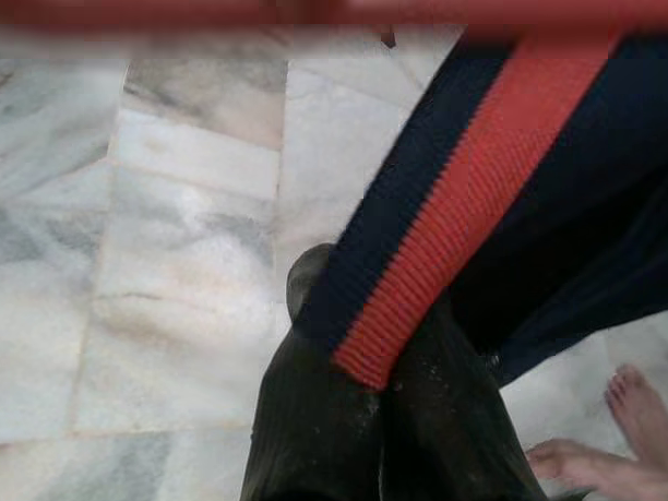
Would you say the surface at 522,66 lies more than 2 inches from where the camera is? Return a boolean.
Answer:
true
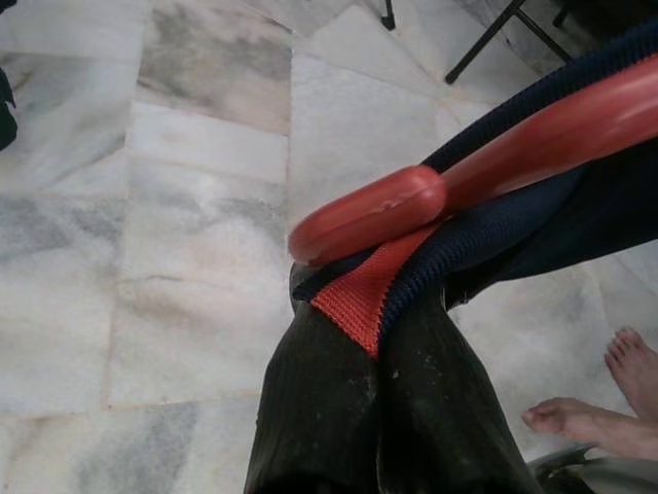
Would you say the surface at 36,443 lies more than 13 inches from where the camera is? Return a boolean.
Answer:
true
